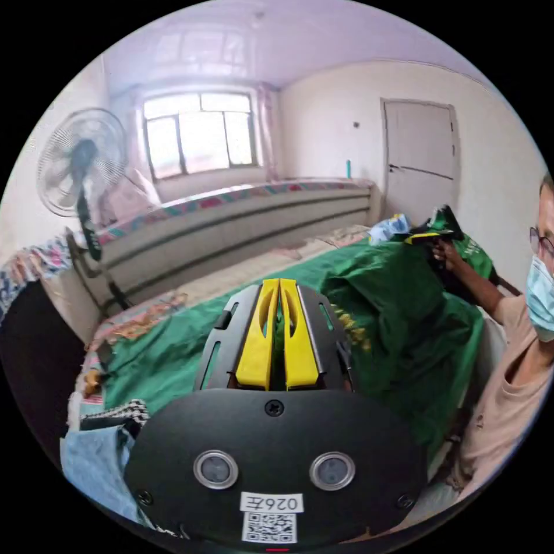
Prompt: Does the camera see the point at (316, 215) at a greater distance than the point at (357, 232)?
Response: yes

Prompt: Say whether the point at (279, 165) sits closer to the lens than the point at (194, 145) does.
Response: no

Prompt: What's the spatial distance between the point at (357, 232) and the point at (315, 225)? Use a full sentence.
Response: The 3D distance between the point at (357, 232) and the point at (315, 225) comes to 0.85 metres.

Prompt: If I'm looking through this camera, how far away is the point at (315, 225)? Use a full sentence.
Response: From the lens, the point at (315, 225) is about 2.11 metres away.

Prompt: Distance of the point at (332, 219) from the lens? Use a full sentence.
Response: The distance between the camera and the point at (332, 219) comes out to 2.26 metres.

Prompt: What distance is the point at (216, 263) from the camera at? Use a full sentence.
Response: The camera is separated from the point at (216, 263) by 1.53 metres.

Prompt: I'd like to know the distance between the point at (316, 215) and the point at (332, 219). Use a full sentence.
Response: Taking depth into account, the point at (316, 215) and the point at (332, 219) are 0.38 metres apart.

